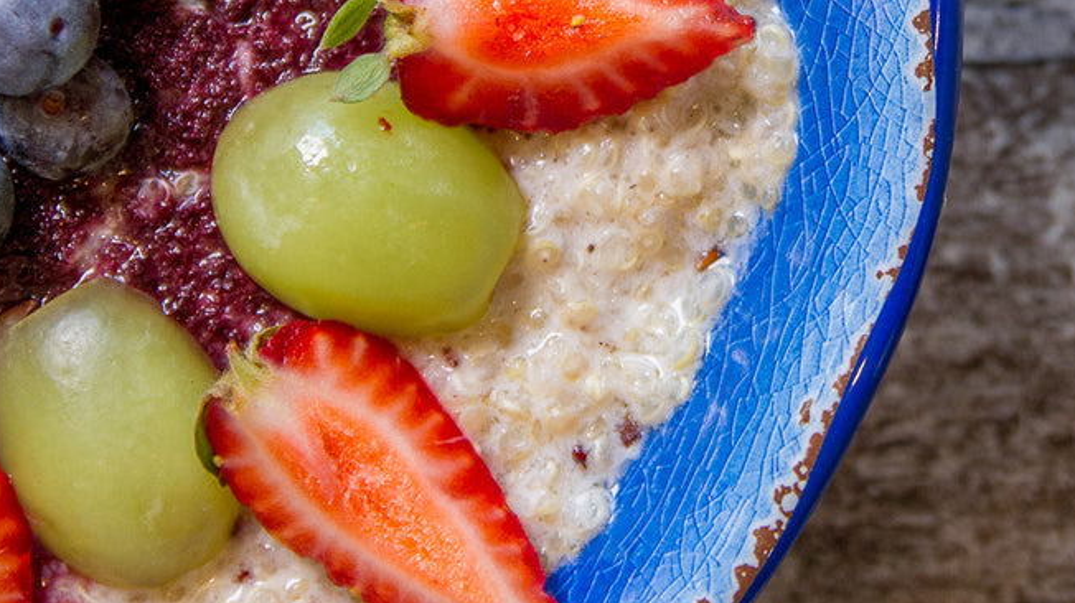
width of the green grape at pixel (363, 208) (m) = 0.024
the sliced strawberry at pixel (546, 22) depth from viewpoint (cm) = 22.7
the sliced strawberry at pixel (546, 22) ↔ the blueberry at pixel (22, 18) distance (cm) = 4.9
